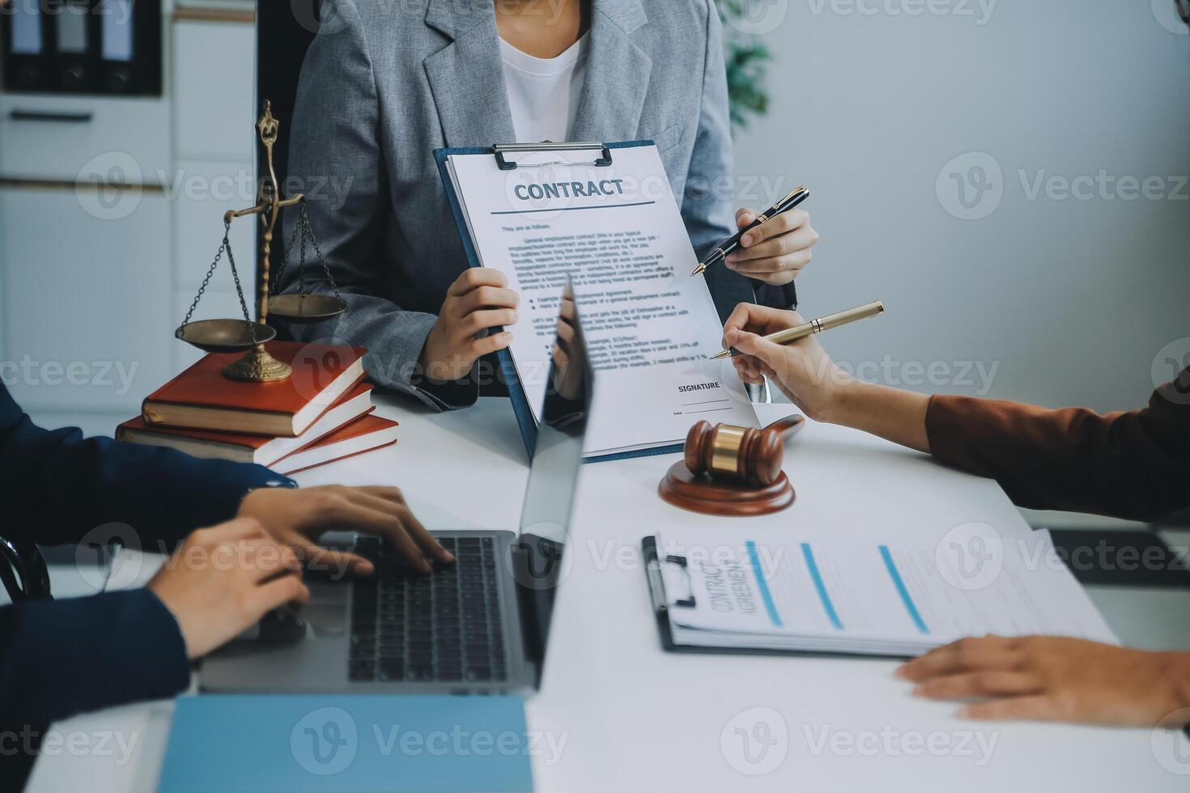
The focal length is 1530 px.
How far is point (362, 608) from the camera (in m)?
0.988
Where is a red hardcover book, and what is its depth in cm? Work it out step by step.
Position in the image: (248, 443)
Endpoints: (118, 440), (372, 409)
Apparent span = √((372 - 118)² + (440 - 409)²) = 256 px
Real span ≈ 19.8 cm
Depth = focal length × real span / apparent span = 1530 × 19.8 / 256 = 118.3 cm
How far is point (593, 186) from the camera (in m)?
1.323
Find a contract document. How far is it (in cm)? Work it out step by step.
Position in the image: (862, 592)
Endpoints: (662, 582), (1094, 607)
Apparent span = √((1094 - 662)² + (607 - 582)²) = 433 px
Real span ≈ 28.9 cm
Depth = focal length × real span / apparent span = 1530 × 28.9 / 433 = 102.1 cm
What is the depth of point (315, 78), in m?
1.433
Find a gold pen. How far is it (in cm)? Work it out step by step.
Position in the image: (815, 326)
Endpoints: (711, 358), (883, 306)
Apparent span = √((883 - 711)² + (358 - 306)²) = 180 px
Real span ≈ 15.2 cm
Depth = focal length × real span / apparent span = 1530 × 15.2 / 180 = 129.2 cm
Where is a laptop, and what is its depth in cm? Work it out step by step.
Position in the image: (448, 603)
Endpoints: (202, 689), (592, 389)
Apparent span = √((592 - 202)² + (689 - 389)²) = 492 px
Real span ≈ 31.6 cm
Depth = focal length × real span / apparent span = 1530 × 31.6 / 492 = 98.3 cm
